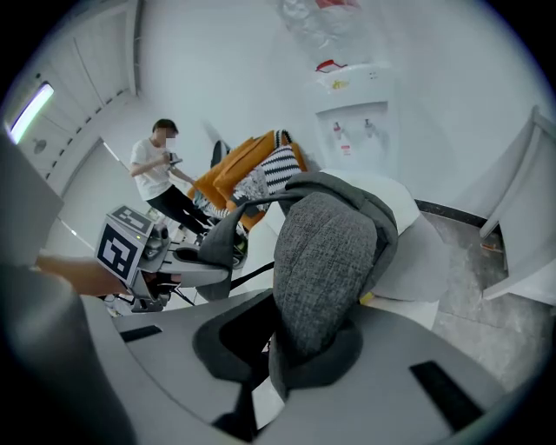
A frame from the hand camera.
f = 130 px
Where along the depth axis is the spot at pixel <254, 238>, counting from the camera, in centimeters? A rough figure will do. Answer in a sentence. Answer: It's roughly 71cm from the lens.
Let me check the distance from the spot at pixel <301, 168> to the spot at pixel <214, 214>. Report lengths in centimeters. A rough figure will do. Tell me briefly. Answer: Just about 90cm.
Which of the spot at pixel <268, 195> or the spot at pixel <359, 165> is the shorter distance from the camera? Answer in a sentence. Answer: The spot at pixel <359, 165> is the nearer one.
